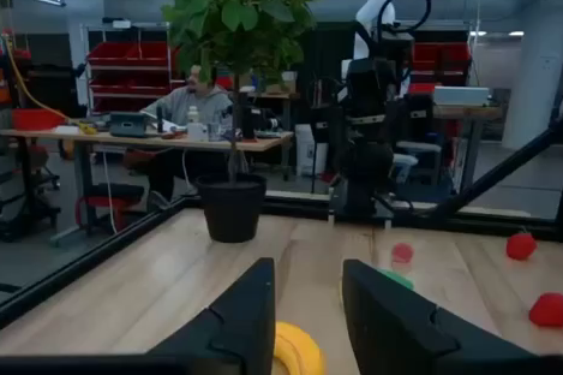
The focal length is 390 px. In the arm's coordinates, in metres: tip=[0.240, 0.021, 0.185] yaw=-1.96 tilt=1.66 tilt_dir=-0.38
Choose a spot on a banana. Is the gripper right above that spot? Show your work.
Banana: at (297, 361)
Spot straight below the gripper: below the picture
Gap right in the picture ≈ 0.019 m
Gap up in the picture ≈ 0.194 m
Picture right, in the arm's axes = (cos(yaw), sin(yaw)) = (cos(-1.96), sin(-1.96)) = (-0.379, -0.925)
Picture up, in the arm's axes = (-sin(yaw), cos(yaw)) = (0.925, -0.379)
Move = gap right × picture right + gap up × picture up = 0.019 × (-0.379, -0.925) + 0.194 × (0.925, -0.379) = (0.172, -0.091) m
Target = tip + move = (0.240, 0.021) + (0.172, -0.091) = (0.412, -0.070) m
Length of the move = √(0.172² + (-0.091)²) = 0.195 m
Lined up (within 0.02 m)? 0.195 ≥ 0.02, so no
